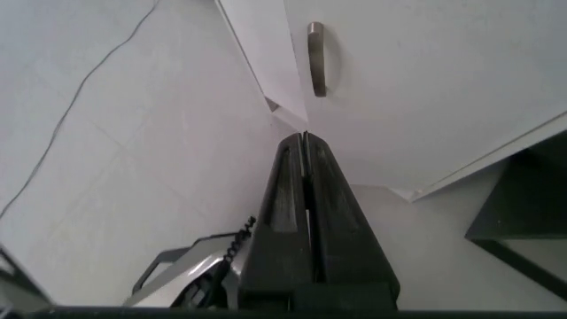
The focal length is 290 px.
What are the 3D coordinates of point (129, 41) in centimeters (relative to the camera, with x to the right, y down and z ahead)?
(-61.9, -47.8, 117.1)

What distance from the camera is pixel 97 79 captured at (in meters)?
1.149

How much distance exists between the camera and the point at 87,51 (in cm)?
120.4

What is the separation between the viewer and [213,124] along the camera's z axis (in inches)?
38.47

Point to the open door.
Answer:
[425,80]

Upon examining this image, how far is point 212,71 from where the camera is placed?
1.043 metres

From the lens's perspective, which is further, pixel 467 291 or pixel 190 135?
pixel 190 135

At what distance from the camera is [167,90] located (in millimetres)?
1056

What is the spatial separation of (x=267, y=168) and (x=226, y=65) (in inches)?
16.41

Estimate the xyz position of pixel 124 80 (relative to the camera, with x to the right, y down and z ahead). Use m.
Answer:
(-0.610, -0.304, 1.116)

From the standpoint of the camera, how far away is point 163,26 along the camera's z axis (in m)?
1.143

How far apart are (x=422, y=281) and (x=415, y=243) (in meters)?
0.093

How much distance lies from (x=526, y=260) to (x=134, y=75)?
136.8 centimetres

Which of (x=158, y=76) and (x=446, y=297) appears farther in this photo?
(x=158, y=76)

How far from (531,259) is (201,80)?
1100mm

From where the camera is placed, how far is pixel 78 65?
46.94 inches

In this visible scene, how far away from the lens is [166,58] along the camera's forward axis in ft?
3.621
